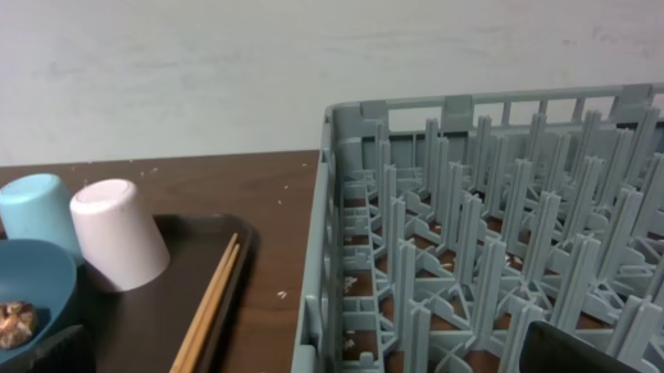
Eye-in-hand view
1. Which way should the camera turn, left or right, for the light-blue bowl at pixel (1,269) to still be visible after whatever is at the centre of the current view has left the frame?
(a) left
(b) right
(a)
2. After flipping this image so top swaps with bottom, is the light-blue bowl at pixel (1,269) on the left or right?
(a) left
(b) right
(a)
